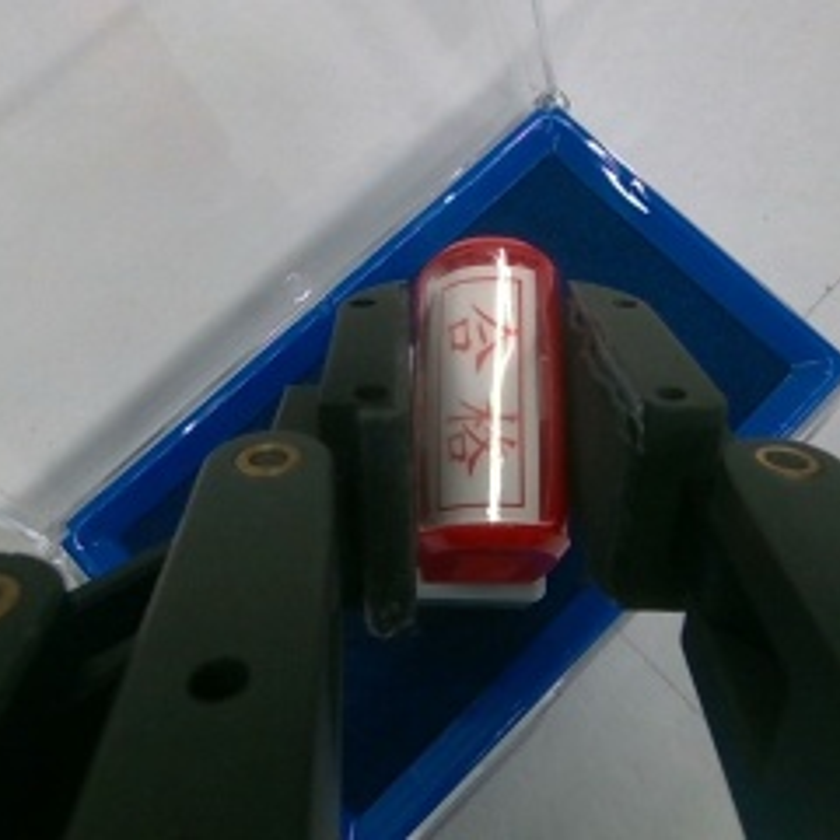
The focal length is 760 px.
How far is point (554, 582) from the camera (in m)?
0.137
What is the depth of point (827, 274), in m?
0.167
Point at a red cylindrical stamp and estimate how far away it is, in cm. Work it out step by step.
Position in the image: (488, 302)
Endpoints: (483, 239), (494, 582)
Apparent size = sqrt((494 - 483)^2 + (582 - 239)^2) = 343 px
Actual size ≈ 4.9 cm
Distance from the camera = focal length * actual size / apparent size = 760 * 4.9 / 343 = 10.9 cm
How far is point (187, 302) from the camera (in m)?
0.166
